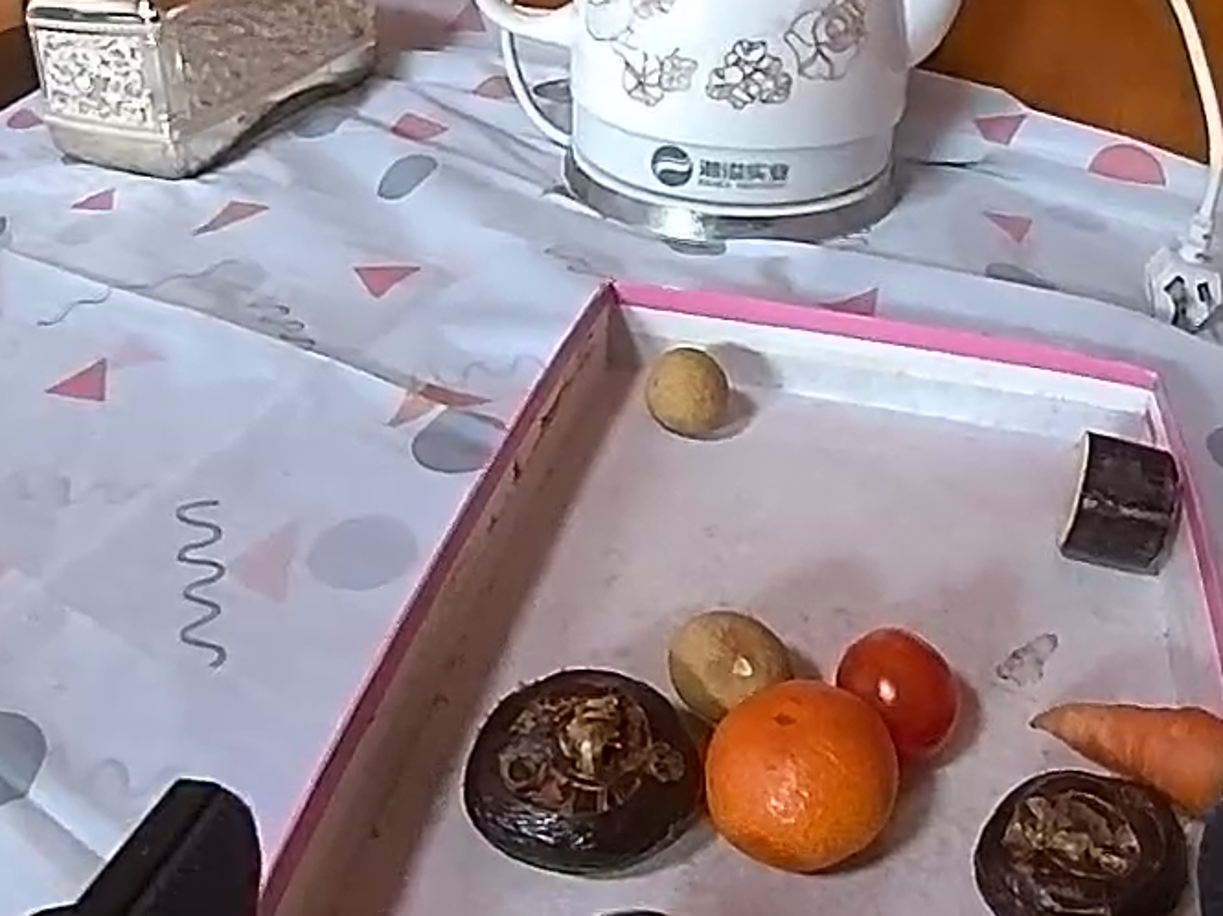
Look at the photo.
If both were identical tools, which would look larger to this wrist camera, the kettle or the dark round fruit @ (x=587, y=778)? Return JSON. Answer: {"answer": "the dark round fruit"}
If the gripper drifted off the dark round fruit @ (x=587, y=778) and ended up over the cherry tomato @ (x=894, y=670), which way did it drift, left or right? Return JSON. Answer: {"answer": "right"}
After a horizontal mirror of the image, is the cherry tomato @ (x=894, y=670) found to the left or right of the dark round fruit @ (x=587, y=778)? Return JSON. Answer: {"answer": "left"}
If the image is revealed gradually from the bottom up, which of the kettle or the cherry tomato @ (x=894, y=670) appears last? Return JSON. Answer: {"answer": "the kettle"}
